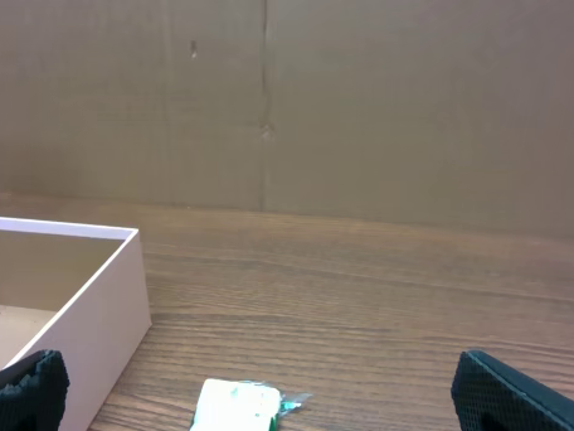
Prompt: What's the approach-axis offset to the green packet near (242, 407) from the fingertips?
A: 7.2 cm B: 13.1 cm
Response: B

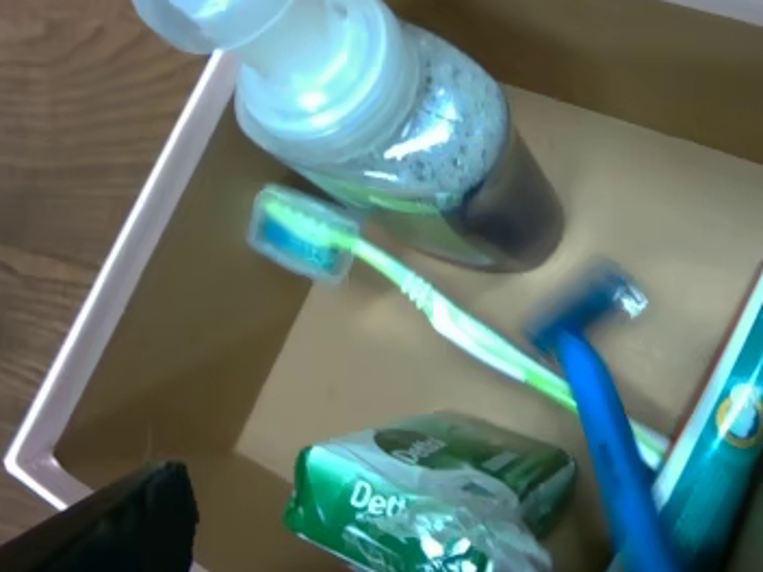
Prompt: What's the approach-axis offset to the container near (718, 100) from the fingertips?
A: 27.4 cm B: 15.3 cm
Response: B

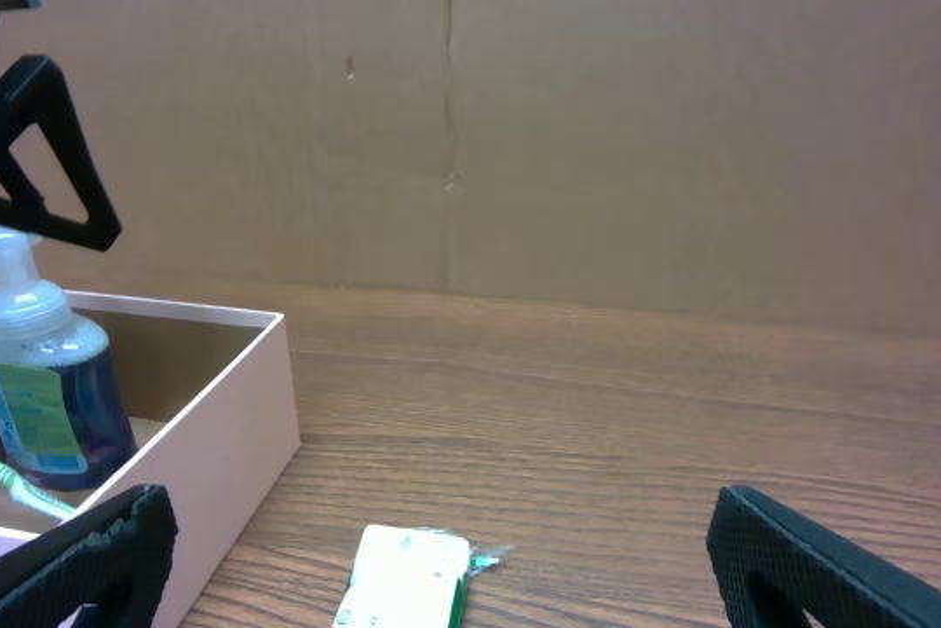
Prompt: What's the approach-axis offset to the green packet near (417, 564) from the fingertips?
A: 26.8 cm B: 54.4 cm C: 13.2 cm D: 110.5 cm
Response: C

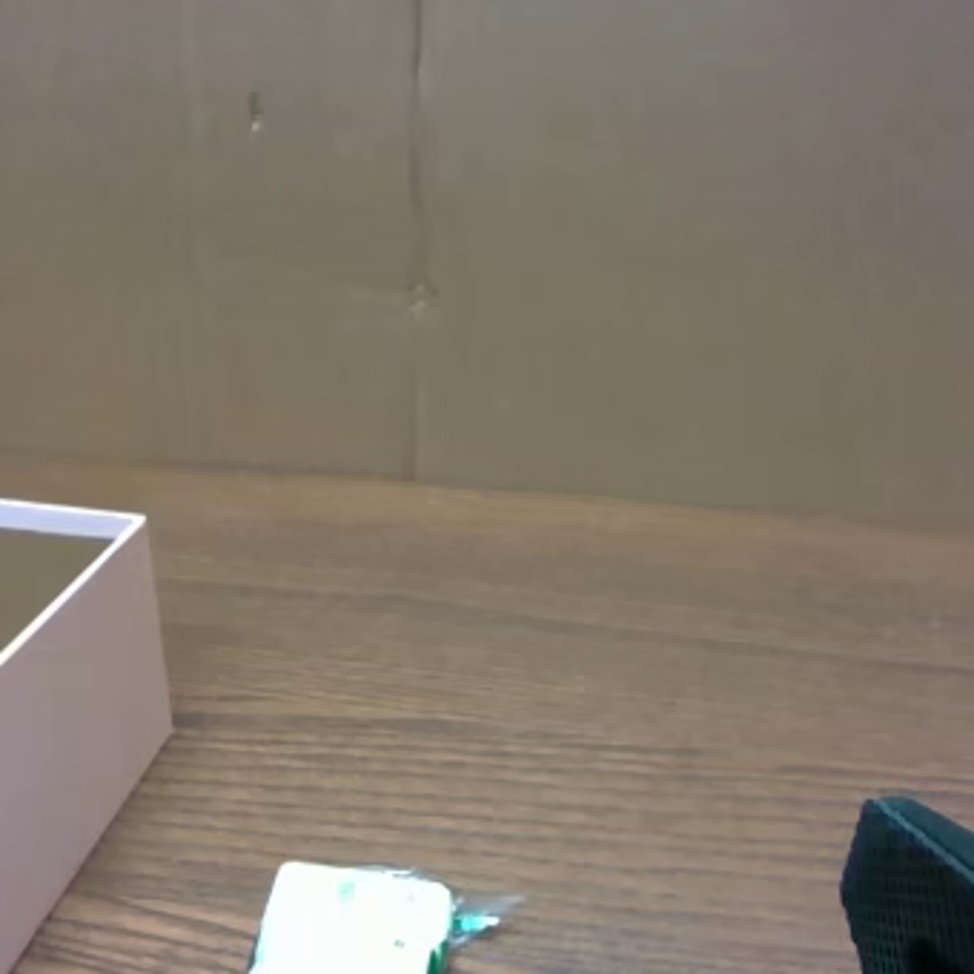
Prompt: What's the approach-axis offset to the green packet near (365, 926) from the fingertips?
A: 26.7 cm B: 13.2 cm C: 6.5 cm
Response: B

